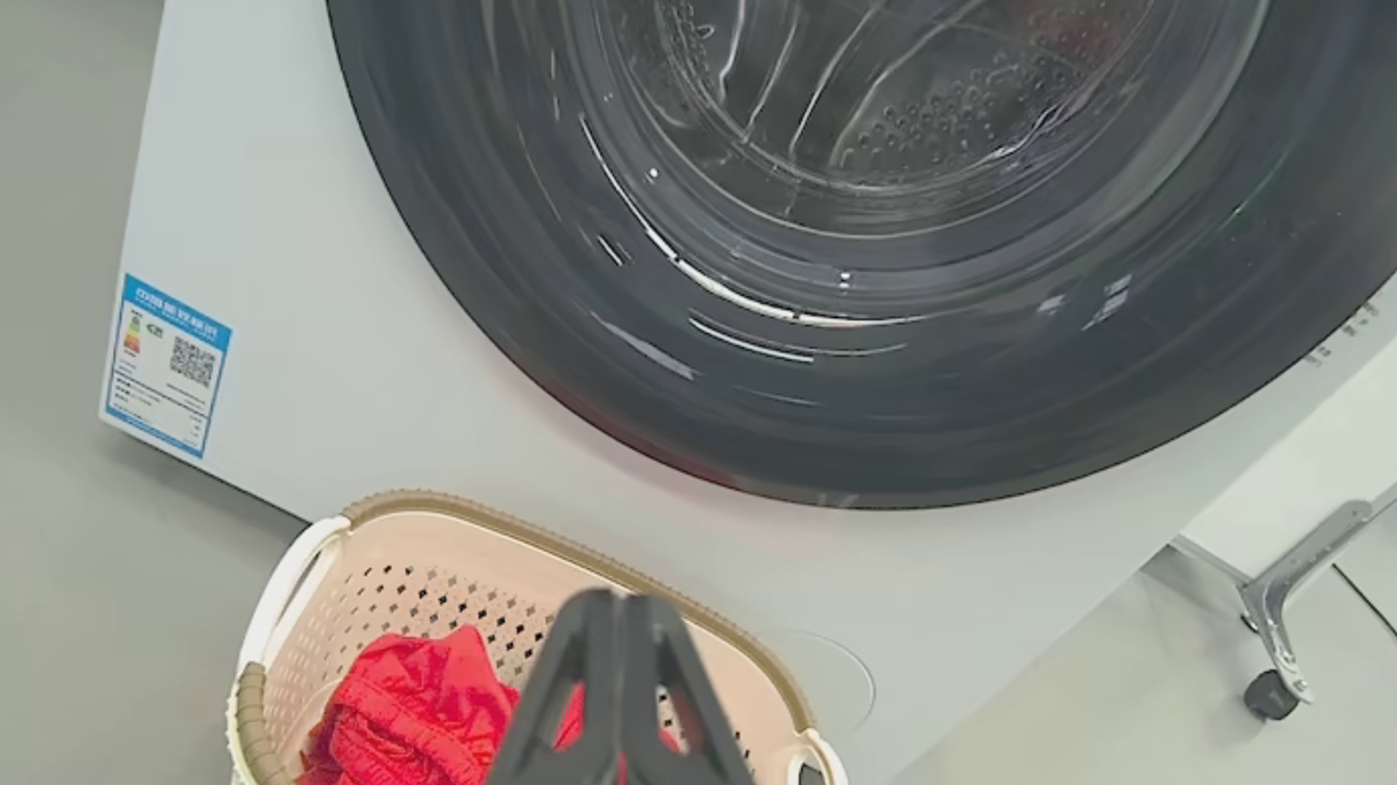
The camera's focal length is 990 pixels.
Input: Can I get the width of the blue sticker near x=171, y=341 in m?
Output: Somewhere near 0.068 meters.
